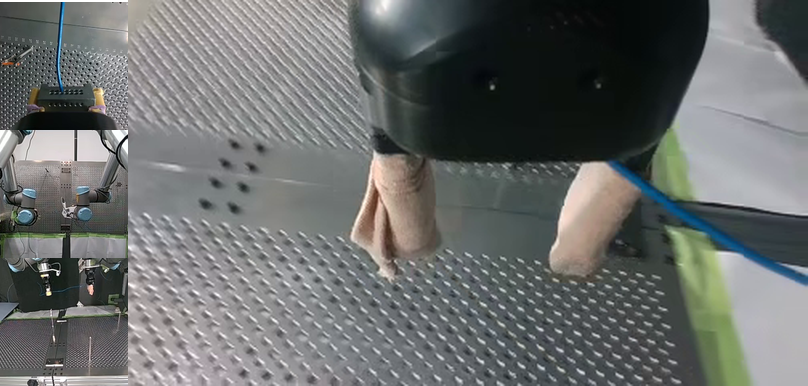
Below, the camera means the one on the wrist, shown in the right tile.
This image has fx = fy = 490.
How far is pixel (204, 55) from pixel (707, 130) in centimeters?
about 73.7 centimeters
What's the distance to pixel (343, 66) from the camera position in centimeters?
about 70.7 centimeters
What depth does the camera see pixel (707, 130) at in centimeters?
about 74.2 centimeters
Need the camera-distance difference: pixel (204, 55) minus pixel (370, 354). Report lengths in centimeters.
about 21.5 centimeters
Let me know the depth of pixel (675, 194). Report lengths in centimeters.
about 65.1 centimeters
Which is nearer to us in this shot, pixel (713, 247) or pixel (551, 309)?
pixel (551, 309)
